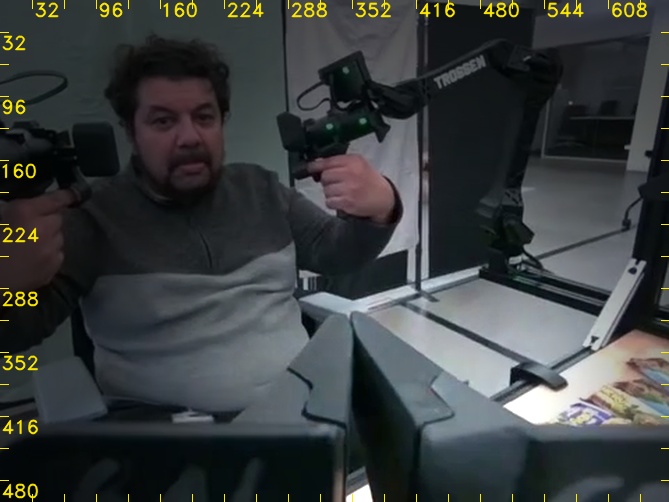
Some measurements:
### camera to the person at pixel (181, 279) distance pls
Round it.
77 cm

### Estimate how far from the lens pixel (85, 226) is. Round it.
71 cm

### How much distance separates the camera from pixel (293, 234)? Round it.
91 cm

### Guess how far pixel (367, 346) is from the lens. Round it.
9 cm

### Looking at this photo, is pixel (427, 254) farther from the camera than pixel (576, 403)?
yes

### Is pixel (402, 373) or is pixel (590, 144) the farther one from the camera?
pixel (590, 144)

